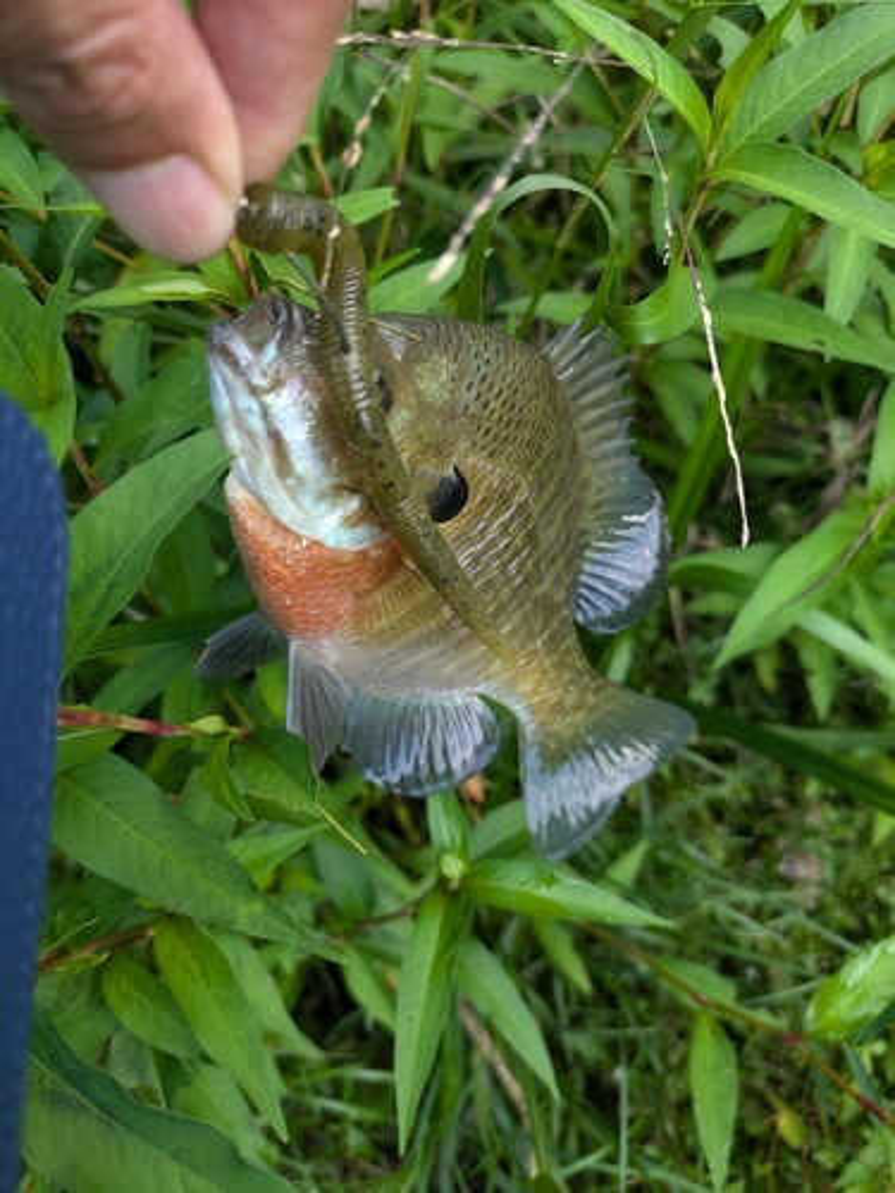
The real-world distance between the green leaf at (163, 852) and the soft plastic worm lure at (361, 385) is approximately 9.2 cm.
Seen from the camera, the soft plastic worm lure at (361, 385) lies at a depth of 27.5 cm.
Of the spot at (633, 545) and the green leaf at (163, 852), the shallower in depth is the green leaf at (163, 852).
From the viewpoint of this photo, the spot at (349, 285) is 26.7 cm away.
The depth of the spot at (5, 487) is 24.9 cm.
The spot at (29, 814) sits 23.9 cm from the camera.
